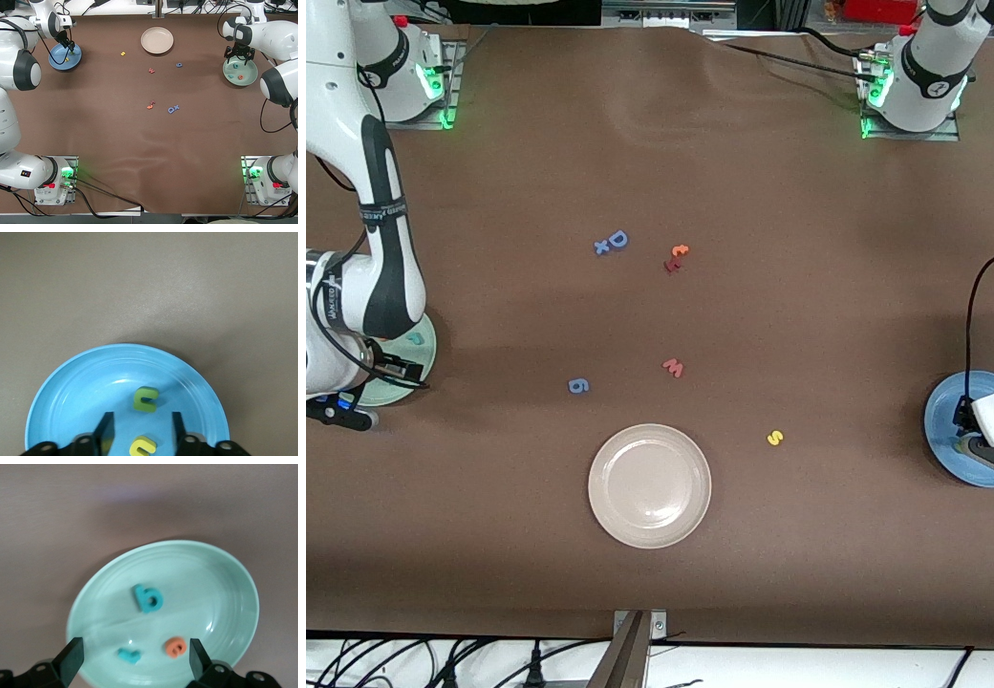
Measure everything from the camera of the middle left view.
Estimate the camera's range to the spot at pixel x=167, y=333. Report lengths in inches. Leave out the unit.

8.0

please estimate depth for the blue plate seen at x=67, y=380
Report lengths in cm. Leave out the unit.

20.1

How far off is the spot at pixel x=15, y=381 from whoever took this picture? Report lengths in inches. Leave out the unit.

8.6

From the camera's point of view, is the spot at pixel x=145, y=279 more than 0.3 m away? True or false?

false

